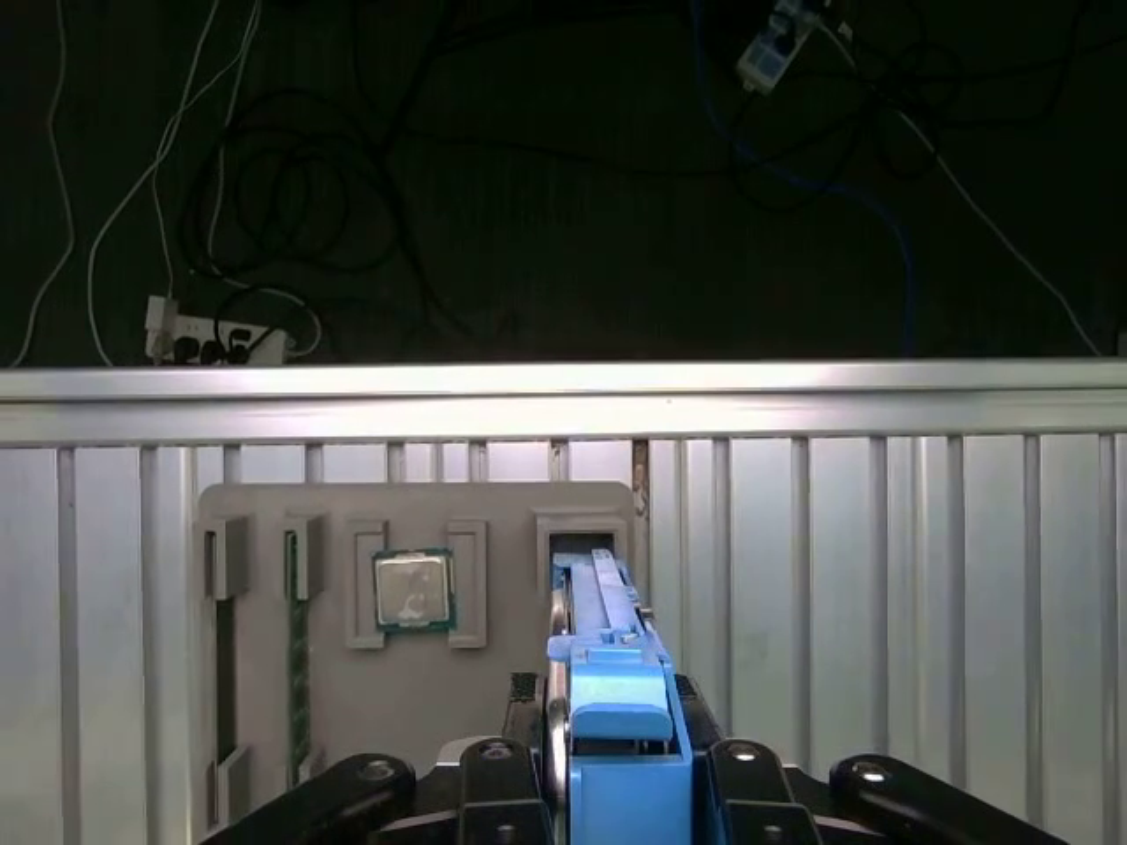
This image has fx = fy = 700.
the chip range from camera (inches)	12
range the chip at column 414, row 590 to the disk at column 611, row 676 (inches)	8
